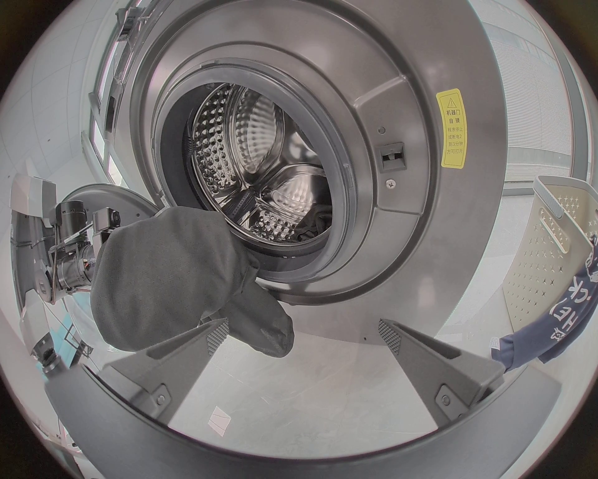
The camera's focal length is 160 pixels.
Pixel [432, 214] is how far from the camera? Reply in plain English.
The depth of pixel [432, 214] is 11.4cm.
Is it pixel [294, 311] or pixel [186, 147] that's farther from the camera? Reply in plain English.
Given pixel [294, 311] and pixel [186, 147], the farther one from the lens is pixel [294, 311].
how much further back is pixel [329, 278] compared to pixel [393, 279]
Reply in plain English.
Measured from the camera, pixel [329, 278] sits behind pixel [393, 279] by 5.7cm.
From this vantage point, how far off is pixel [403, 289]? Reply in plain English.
Relative to the camera, pixel [403, 289] sits at a depth of 18.8cm.
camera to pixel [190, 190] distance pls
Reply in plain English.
Looking through the camera, pixel [190, 190] is about 28.2cm away.
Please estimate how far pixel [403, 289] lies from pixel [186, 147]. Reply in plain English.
Pixel [186, 147] lies at a distance from pixel [403, 289] of about 40.7cm.
